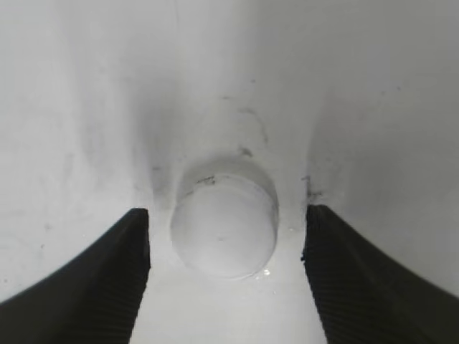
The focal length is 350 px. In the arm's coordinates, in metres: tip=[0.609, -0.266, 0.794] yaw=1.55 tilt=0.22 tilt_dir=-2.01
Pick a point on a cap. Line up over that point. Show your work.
Cap: at (224, 228)
Spot straight below the gripper: (229, 226)
Gap right in the picture: about -0.002 m
Gap up in the picture: about -0.001 m
Picture right, in the arm's axes = (cos(yaw), sin(yaw)) = (cos(1.55), sin(1.55)) = (0.021, 1.000)
Picture up, in the arm's axes = (-sin(yaw), cos(yaw)) = (-1.000, 0.021)
Move = gap right * picture right + gap up * picture up = -0.002 * (0.021, 1.000) + (-0.001) * (-1.000, 0.021) = (0.001, -0.002) m
Target = tip + move = (0.609, -0.266) + (0.001, -0.002) = (0.610, -0.268) m
Length of the move = sqrt(0.001^2 + (-0.002)^2) = 0.002 m
Lined up before the move (within 0.02 m)? 0.002 < 0.02, so yes
